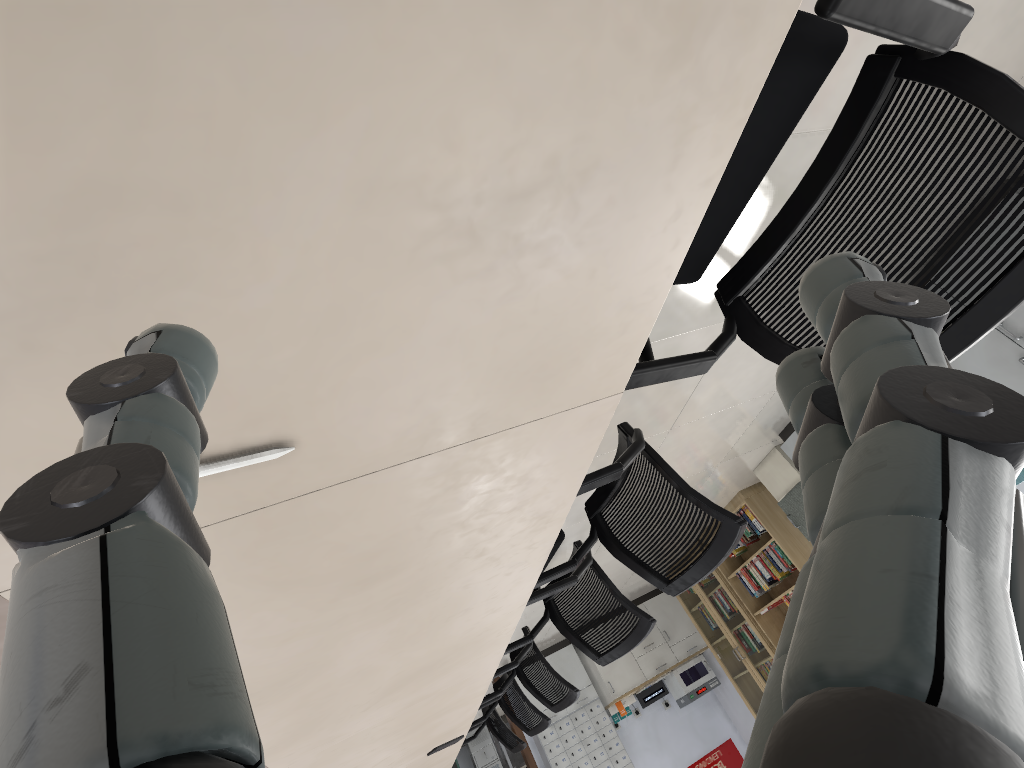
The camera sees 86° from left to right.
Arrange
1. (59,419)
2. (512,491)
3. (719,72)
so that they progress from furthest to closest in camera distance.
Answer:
(512,491)
(719,72)
(59,419)

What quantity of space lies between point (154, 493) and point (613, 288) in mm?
432

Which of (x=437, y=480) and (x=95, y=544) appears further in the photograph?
(x=437, y=480)

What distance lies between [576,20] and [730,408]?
3066 millimetres

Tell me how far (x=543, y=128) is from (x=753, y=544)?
5520 mm

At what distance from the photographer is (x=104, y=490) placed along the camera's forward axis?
7.5cm

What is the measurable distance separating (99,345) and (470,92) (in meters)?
0.24

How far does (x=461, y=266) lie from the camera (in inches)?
14.84

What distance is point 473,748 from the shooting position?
8.40m

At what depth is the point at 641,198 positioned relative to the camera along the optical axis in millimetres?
407

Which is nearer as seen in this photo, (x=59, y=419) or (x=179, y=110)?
(x=179, y=110)

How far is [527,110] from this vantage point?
0.31 metres

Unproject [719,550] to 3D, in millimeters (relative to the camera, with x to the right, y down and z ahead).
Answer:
(482, 387, 1280)

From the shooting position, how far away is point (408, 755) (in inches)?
80.00

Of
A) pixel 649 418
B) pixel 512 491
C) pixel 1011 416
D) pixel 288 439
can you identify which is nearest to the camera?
pixel 1011 416

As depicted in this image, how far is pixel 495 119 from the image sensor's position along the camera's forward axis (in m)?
0.31

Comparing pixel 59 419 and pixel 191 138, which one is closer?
pixel 191 138

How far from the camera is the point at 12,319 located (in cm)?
27.0

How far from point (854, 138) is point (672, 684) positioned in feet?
21.70

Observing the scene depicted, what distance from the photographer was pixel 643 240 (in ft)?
1.46

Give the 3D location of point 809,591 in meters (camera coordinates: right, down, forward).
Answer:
(0.030, 0.021, 0.055)

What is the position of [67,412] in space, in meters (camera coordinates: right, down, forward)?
(-0.260, 0.017, 0.323)

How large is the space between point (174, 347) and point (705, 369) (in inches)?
36.91
